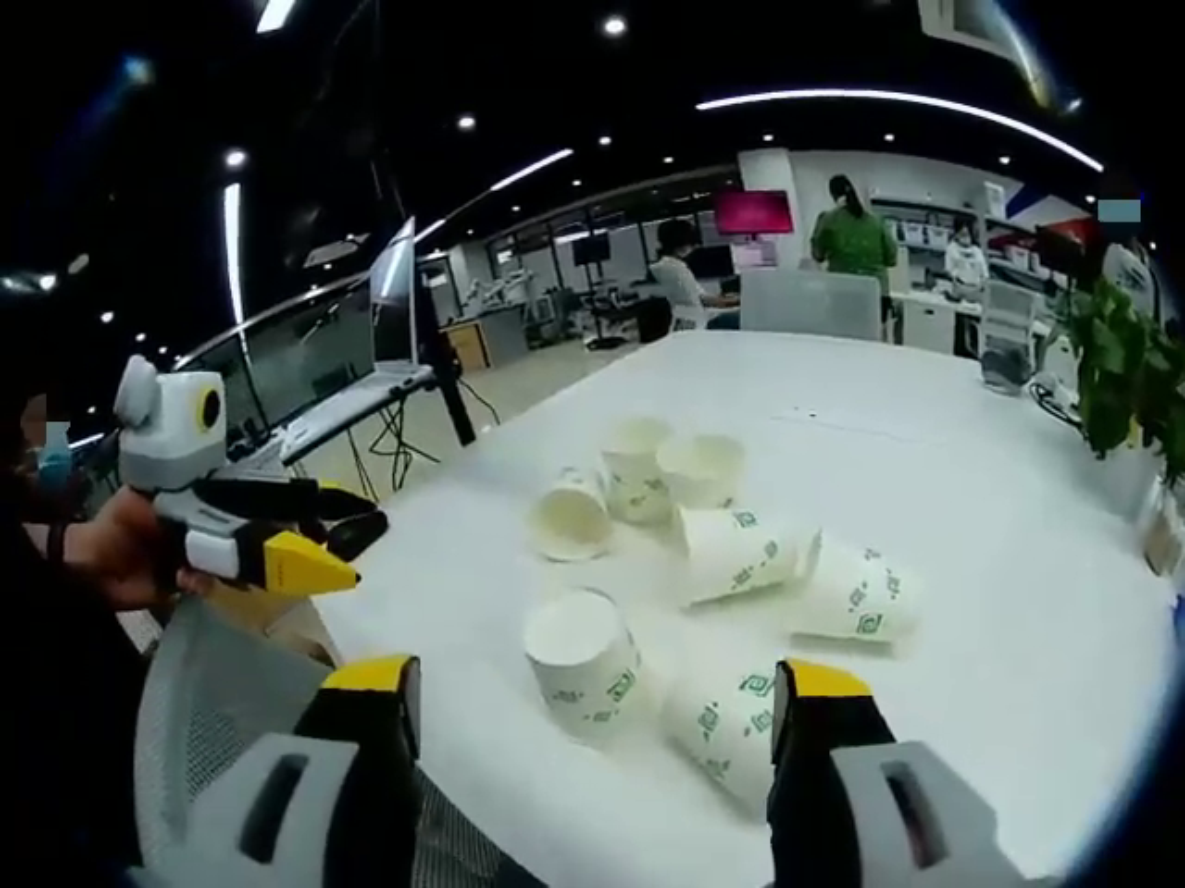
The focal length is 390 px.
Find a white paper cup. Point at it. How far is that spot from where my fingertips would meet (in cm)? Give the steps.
Where the fingertips would meet: at (626, 634), depth: about 12.8 cm
White paper cup: at (700, 467), depth: about 29.6 cm
Forward = object depth - fingertip depth = 29.6 - 12.8 = 16.8 cm
Right of the fingertips: about 7.2 cm
Down from the fingertips: about -6.2 cm
Straight-line distance = sqrt(forward^2 + right^2 + down^2) = sqrt(16.8^2 + 7.2^2 + (-6.2)^2) = 19.3 cm
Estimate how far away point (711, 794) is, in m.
0.15
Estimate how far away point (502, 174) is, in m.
3.30
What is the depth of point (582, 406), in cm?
70.8
